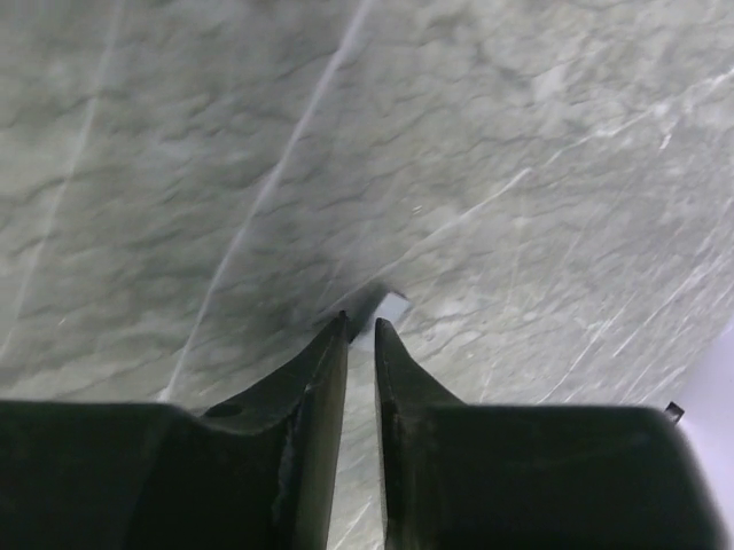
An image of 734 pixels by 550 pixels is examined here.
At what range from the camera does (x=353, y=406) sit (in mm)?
181

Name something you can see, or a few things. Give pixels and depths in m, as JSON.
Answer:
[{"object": "staples", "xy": [390, 307], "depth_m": 0.159}]

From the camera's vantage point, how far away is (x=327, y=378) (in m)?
0.10

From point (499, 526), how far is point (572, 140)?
16.2cm

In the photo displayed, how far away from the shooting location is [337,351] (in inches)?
4.71

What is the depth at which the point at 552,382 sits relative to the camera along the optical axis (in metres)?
0.27

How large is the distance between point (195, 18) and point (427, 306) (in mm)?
118

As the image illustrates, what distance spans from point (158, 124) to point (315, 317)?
0.243 feet

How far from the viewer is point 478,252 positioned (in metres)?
0.17

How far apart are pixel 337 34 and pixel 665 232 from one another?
21.9 cm

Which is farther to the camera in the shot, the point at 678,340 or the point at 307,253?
the point at 678,340

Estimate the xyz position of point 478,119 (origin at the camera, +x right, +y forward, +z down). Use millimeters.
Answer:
(31, 137, -47)

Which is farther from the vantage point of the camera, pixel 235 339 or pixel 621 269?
pixel 621 269

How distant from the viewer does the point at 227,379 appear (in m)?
0.14

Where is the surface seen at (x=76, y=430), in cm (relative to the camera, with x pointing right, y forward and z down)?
(-2.2, 3.3, 1.2)

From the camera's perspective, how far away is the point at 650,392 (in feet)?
1.29

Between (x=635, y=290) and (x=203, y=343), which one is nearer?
(x=203, y=343)

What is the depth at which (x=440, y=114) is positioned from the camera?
12.9 cm
